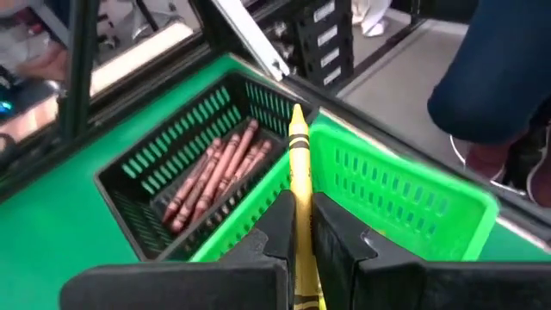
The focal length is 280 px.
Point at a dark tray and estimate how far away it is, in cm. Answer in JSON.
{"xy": [239, 98], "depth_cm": 27.4}
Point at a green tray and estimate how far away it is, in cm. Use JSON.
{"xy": [433, 213], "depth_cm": 17.1}
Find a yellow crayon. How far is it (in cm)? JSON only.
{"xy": [306, 297], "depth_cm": 8.9}
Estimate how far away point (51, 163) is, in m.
0.328
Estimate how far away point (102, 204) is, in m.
0.287
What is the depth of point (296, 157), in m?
0.110
